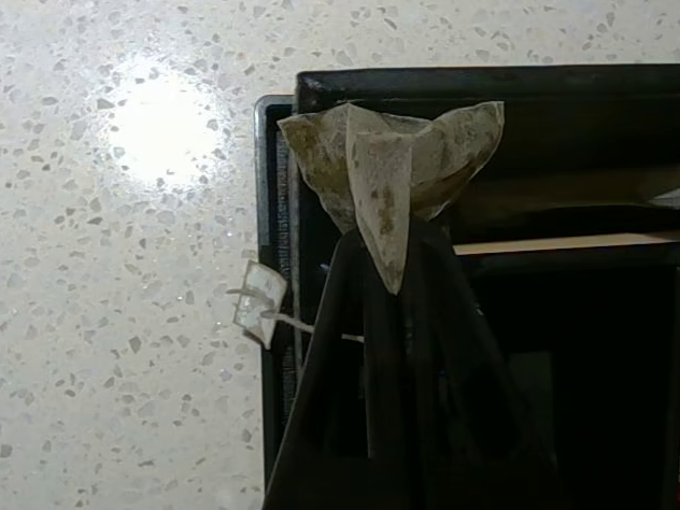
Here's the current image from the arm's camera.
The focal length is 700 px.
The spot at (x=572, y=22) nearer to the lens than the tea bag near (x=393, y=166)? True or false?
false
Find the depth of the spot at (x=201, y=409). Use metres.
roughly 0.214m
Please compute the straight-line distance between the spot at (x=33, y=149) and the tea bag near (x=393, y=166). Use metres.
roughly 0.146m
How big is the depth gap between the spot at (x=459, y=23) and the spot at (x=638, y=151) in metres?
roughly 0.064m
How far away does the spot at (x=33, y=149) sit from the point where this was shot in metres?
roughly 0.217m
